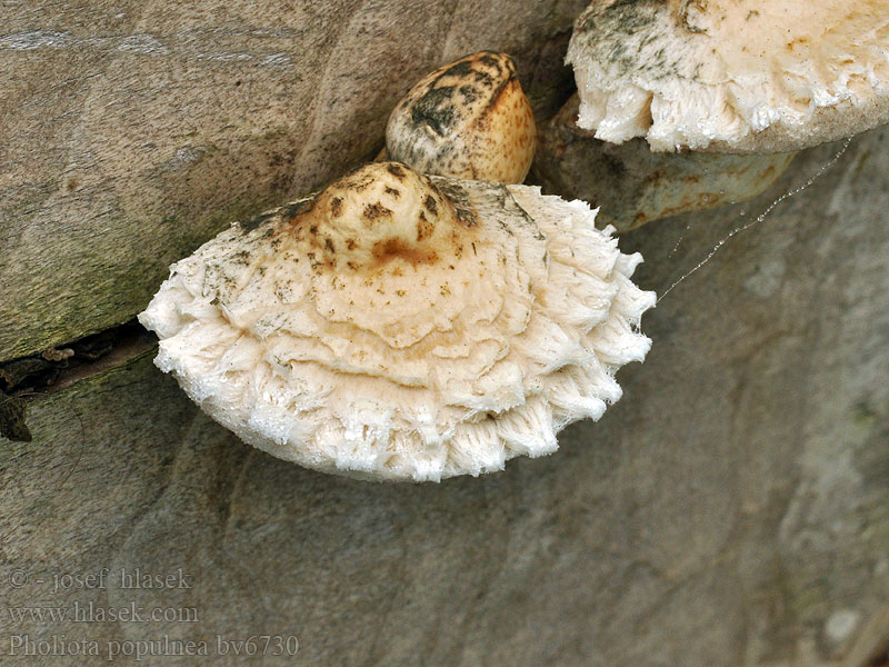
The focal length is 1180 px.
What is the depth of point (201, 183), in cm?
26.4
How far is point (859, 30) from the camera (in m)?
0.244
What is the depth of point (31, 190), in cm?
24.4
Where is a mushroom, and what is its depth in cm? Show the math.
Location: (401, 322)
Edge pixels: (148, 327), (650, 305)
Apparent span = sqrt((650 - 148)^2 + (327 - 305)^2) = 502 px
Real span ≈ 10.0 cm
Depth = focal length * real span / apparent span = 1180 * 10.0 / 502 = 23.5 cm
